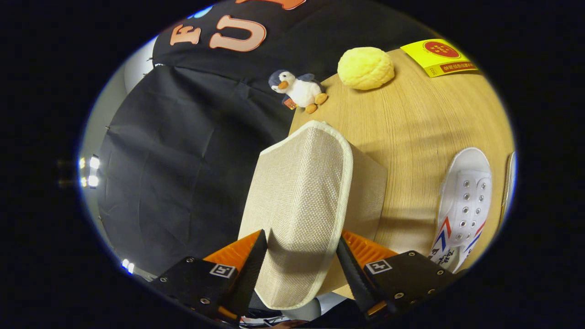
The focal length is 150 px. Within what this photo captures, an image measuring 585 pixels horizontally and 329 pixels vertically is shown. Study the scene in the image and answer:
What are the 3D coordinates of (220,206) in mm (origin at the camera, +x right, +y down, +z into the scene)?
(-461, 248, 800)

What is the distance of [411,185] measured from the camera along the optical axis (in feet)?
0.682

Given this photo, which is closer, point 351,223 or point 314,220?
point 314,220

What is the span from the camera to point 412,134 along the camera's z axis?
22.3cm

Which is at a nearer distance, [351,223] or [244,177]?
[351,223]

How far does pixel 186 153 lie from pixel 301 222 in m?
0.881

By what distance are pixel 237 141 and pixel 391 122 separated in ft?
2.760

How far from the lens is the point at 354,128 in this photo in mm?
356

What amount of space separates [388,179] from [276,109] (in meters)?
0.873

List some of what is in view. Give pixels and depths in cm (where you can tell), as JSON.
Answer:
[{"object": "box lid", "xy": [299, 201], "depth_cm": 11.7}, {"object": "red seal", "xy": [438, 56]}, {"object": "light wooden worktop", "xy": [425, 128]}, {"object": "small plush penguin", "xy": [299, 90], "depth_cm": 45.9}]

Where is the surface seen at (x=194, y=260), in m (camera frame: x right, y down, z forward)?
(-0.070, 0.070, 0.064)

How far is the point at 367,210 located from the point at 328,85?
1.758 feet

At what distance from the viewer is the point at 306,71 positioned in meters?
0.610

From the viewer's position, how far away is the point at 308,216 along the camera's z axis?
0.378 ft

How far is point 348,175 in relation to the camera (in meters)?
0.131

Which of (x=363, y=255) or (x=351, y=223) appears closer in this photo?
(x=363, y=255)

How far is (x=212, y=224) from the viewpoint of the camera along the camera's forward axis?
75.9cm

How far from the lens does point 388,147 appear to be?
26.7 centimetres
